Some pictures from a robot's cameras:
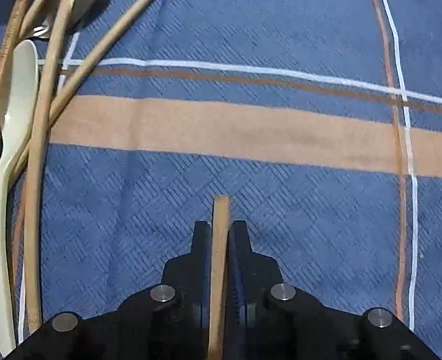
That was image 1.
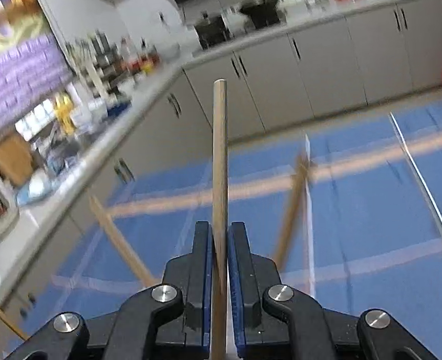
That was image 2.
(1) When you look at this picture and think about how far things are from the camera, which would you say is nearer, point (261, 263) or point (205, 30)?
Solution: point (261, 263)
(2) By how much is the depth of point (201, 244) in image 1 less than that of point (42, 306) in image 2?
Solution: 40.1 cm
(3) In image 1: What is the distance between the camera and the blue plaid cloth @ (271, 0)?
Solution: 15.6 cm
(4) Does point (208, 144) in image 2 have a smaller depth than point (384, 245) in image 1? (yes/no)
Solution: no
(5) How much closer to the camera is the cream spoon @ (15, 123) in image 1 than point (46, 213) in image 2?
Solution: 79.7 cm
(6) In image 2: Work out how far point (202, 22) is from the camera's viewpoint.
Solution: 215.8 cm
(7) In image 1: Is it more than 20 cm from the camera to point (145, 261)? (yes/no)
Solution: no
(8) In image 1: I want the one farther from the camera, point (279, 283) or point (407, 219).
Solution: point (407, 219)
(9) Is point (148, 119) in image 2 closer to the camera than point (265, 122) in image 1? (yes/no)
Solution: no
